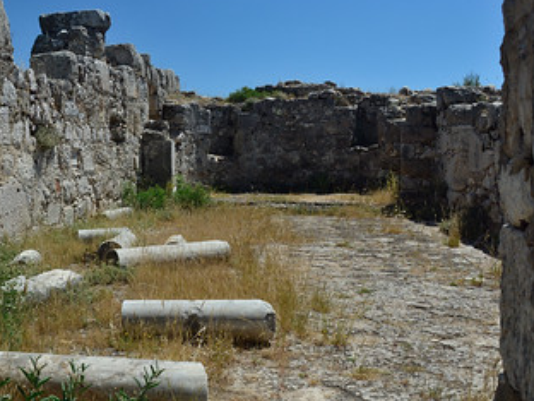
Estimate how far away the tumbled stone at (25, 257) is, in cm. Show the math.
Edges: (12, 260), (42, 258)
Real span ≈ 31.7 cm
Apparent span = √((42 - 12)² + (260 - 258)²) = 30 px
Focal length ≈ 630 px
Depth = focal length × real span / apparent span = 630 × 31.7 / 30 = 665.7 cm
